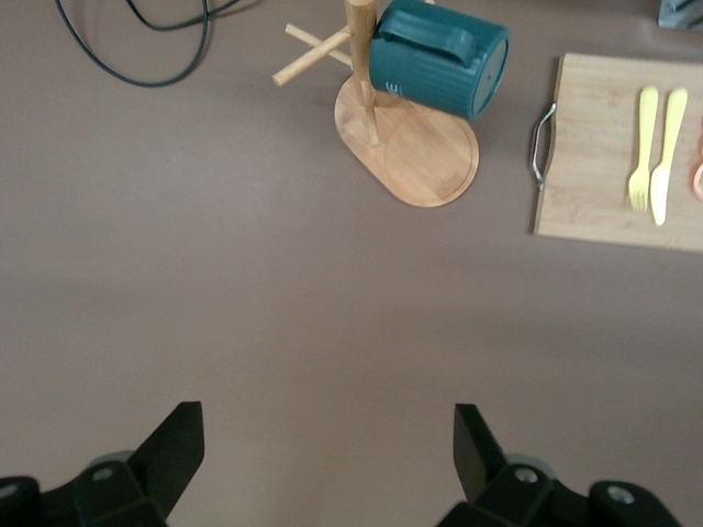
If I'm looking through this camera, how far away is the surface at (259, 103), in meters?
roughly 0.592 m
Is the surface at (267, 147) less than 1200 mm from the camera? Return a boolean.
true
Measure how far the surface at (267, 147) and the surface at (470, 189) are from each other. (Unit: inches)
roughly 11.5 in
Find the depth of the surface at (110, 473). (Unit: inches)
roughly 4.1 in
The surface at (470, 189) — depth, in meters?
roughly 0.594 m
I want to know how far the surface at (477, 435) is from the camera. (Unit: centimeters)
roughly 12.5 cm
